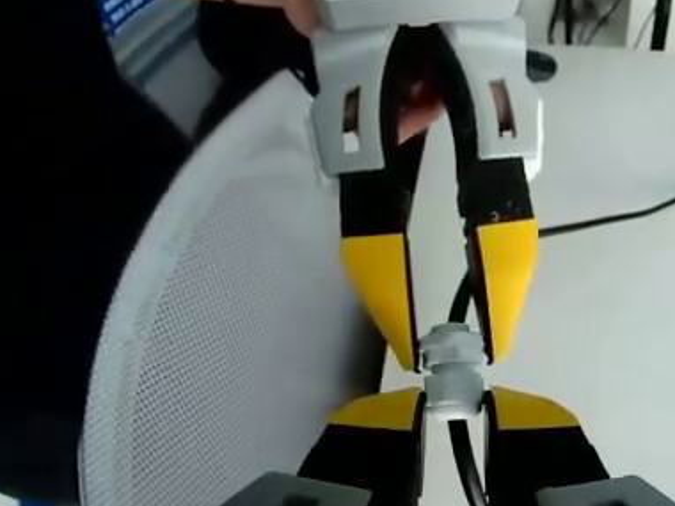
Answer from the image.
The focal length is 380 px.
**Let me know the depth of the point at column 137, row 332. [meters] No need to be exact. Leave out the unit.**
0.23

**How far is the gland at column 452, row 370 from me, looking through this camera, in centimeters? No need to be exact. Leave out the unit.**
11

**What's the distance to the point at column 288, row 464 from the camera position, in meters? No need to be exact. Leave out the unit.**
0.25

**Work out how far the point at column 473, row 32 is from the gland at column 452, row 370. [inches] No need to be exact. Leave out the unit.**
5

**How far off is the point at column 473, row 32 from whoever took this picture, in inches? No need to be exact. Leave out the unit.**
5

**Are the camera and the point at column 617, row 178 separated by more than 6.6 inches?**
yes

